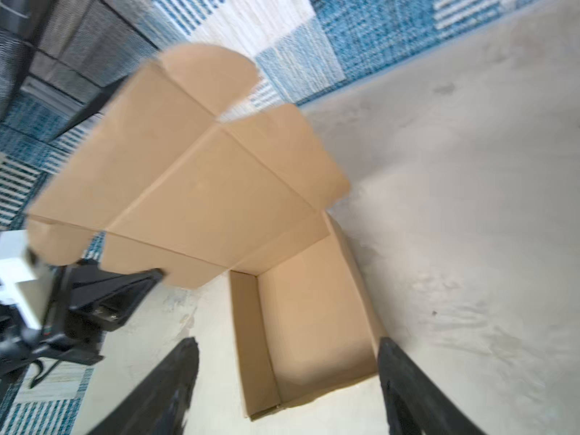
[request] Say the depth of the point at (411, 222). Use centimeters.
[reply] approx. 27.5 cm
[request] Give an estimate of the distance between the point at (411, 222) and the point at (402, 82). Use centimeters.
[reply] approx. 20.1 cm
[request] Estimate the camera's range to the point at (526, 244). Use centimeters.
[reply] approx. 21.3 cm
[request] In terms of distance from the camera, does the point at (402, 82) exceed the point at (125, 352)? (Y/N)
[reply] N
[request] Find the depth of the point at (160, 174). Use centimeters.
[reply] approx. 17.8 cm
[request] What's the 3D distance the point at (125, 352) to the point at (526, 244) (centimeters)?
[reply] approx. 67.8 cm
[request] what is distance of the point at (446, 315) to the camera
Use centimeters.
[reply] approx. 22.7 cm
